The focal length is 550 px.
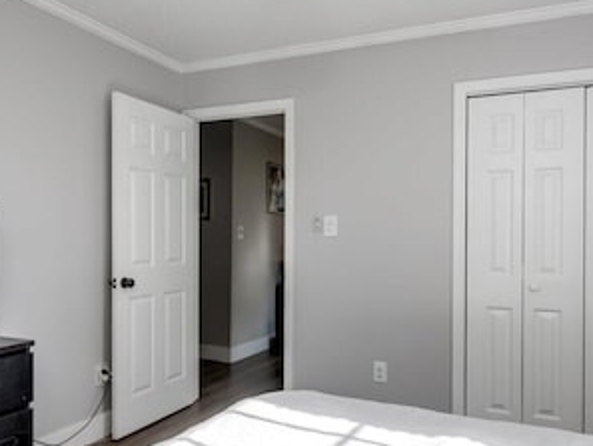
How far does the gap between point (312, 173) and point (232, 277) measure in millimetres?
2056

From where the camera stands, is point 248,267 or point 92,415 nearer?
point 92,415

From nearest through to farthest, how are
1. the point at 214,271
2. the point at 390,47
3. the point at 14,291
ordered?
1. the point at 14,291
2. the point at 390,47
3. the point at 214,271

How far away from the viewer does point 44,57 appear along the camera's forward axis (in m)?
2.94

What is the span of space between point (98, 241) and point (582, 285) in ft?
9.01

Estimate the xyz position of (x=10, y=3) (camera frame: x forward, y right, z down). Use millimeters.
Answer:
(2767, -1405, -1080)

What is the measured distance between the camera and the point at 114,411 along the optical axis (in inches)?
124

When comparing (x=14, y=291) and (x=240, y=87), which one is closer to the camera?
(x=14, y=291)

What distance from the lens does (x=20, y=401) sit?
2187 millimetres

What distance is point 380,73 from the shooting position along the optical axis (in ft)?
11.1

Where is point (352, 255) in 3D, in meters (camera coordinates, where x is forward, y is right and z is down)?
(3.41, 0.35, 0.20)

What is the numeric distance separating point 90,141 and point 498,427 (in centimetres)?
263

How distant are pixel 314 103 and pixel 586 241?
1.79 metres

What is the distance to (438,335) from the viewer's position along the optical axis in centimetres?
317

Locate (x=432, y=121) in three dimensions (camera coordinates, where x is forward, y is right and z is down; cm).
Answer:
(323, 80, -60)

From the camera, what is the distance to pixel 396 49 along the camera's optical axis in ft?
10.9

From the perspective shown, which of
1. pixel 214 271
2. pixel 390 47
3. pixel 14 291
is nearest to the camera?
pixel 14 291

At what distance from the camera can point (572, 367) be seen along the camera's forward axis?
2.92m

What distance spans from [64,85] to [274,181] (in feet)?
10.5

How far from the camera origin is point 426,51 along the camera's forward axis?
3.26m

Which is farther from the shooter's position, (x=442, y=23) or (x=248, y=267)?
(x=248, y=267)

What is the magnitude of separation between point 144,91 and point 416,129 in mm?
1773

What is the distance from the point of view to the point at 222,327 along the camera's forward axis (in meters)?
5.26
